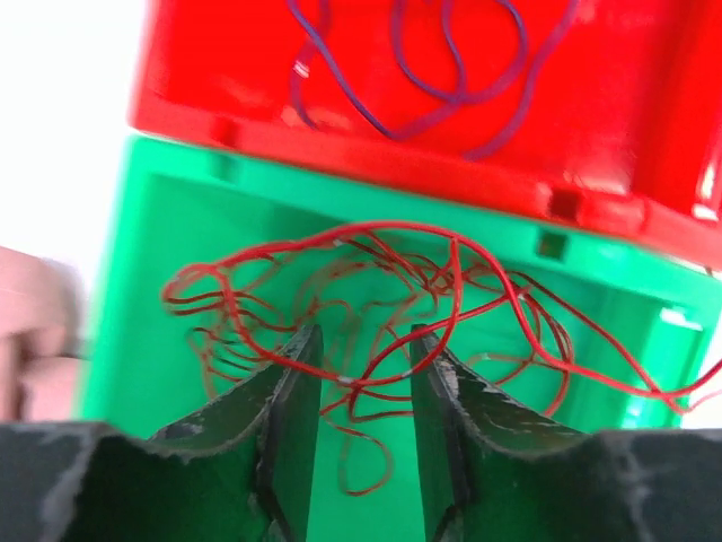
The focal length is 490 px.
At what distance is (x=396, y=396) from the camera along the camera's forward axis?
196mm

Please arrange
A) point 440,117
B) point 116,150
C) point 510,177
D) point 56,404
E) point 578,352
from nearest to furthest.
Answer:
point 510,177, point 578,352, point 440,117, point 56,404, point 116,150

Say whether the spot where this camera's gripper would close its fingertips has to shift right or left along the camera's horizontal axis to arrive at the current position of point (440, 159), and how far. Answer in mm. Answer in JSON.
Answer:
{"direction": "right", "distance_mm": 18}

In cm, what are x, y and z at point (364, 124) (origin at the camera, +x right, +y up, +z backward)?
(0.2, 5.9, -19.8)

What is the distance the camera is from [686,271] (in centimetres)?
12.1

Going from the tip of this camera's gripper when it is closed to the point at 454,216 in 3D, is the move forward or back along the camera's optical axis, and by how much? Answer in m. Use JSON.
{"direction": "back", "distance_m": 0.032}

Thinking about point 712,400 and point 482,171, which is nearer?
point 482,171

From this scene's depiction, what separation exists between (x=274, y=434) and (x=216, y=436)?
1.4 centimetres

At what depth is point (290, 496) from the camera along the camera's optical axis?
0.314 ft

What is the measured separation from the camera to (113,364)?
6.00 inches

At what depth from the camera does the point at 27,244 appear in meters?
0.257

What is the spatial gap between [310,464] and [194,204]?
95mm

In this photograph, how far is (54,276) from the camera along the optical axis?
0.235m

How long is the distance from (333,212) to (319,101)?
0.093 m

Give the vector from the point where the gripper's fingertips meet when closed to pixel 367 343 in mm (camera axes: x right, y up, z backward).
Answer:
(1, -11, -50)

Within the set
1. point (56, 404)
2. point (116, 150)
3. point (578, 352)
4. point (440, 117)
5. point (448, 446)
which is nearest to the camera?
point (448, 446)

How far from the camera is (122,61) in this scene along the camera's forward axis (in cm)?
23.6

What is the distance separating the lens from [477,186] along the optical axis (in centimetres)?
11.4

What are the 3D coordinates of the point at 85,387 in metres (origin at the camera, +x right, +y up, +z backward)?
(-0.085, -0.036, -0.152)

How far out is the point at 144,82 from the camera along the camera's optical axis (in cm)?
14.8

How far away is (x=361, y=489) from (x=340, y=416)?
3.2 cm

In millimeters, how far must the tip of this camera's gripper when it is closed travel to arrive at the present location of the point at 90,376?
86

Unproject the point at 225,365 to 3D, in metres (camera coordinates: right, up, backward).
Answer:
(-0.054, -0.038, -0.195)

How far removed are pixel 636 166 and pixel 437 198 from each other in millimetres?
95

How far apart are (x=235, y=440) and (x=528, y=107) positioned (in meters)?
0.163

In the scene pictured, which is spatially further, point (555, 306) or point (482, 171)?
point (555, 306)

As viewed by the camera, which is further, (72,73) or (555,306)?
(72,73)
